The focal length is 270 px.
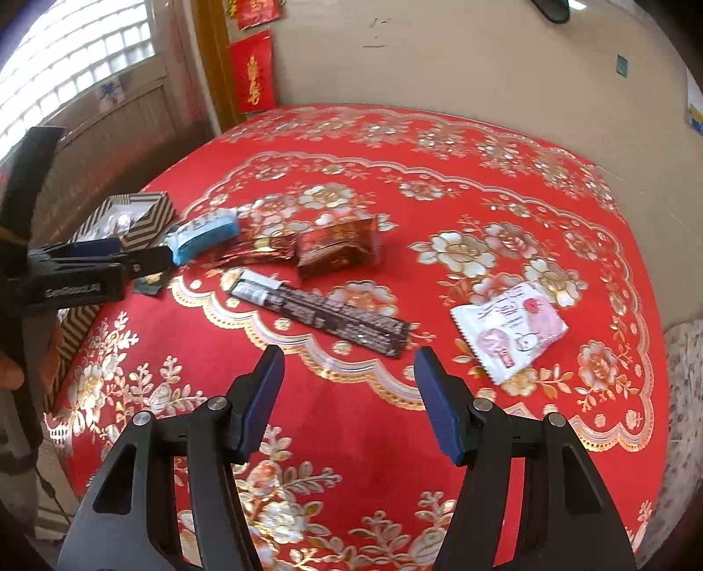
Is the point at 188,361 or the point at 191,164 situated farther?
the point at 191,164

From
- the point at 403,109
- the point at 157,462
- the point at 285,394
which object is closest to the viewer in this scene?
the point at 157,462

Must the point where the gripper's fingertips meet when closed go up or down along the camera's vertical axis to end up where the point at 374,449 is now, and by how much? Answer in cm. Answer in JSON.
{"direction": "down", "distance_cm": 5.4}

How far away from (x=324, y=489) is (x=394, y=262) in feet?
0.563

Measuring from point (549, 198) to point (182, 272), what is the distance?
1.436 feet

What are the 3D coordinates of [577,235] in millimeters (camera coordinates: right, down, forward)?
(261, -59, 222)

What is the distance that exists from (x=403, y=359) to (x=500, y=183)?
269 mm

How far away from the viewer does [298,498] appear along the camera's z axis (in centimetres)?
11.6

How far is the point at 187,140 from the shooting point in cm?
62.3

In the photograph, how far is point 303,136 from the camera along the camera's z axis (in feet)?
1.368

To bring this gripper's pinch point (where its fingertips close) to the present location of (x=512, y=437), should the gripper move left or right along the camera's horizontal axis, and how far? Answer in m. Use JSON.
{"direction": "right", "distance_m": 0.041}

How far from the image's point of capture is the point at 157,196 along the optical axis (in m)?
0.288

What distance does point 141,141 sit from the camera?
0.487m

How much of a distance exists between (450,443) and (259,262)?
209 millimetres

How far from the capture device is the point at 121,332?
0.633 ft

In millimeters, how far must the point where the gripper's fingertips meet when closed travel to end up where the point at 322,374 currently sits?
43

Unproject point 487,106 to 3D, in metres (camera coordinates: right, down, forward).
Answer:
(0.295, -0.384, 0.425)

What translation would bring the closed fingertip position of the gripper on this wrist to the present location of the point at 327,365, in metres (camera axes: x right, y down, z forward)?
(-0.014, 0.013, 0.039)

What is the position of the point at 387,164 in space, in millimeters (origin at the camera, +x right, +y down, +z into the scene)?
(51, -159, 324)

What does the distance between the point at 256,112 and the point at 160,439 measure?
87.6 cm

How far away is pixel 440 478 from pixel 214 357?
0.556 ft

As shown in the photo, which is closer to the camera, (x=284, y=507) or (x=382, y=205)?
(x=284, y=507)

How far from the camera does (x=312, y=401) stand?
6.04 inches

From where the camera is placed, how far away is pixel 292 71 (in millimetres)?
539

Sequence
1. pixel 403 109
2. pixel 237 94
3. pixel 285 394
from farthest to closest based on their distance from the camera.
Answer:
pixel 237 94 → pixel 403 109 → pixel 285 394

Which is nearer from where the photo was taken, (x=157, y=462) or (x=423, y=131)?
(x=157, y=462)

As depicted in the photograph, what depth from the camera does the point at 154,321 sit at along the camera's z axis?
199 mm
